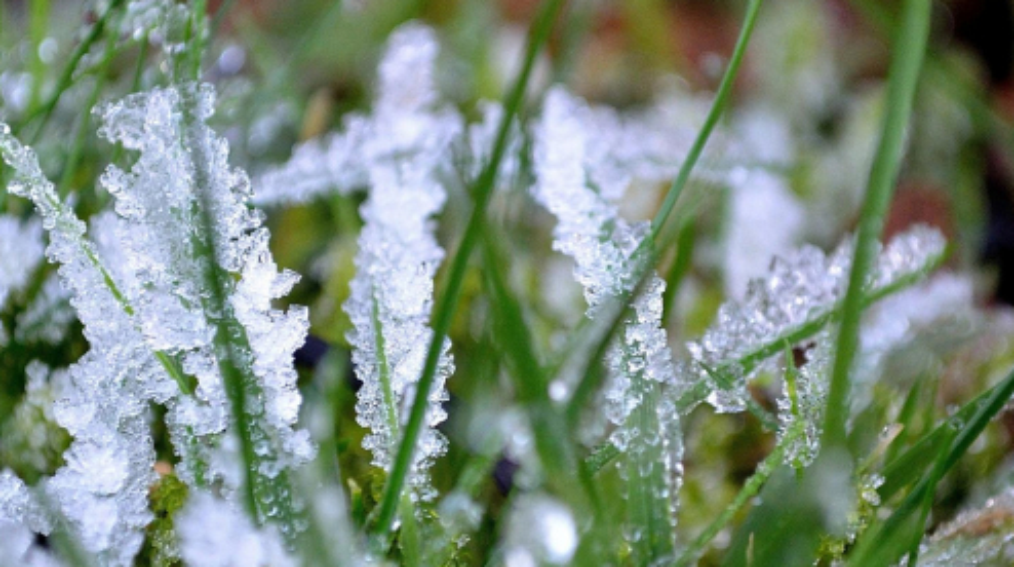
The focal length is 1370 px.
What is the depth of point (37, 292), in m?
0.151
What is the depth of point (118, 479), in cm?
11.8
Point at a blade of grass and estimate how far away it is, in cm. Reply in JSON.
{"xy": [772, 350], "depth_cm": 13.3}
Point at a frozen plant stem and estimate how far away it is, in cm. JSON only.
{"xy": [235, 344], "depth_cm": 11.8}
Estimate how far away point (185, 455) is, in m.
0.120
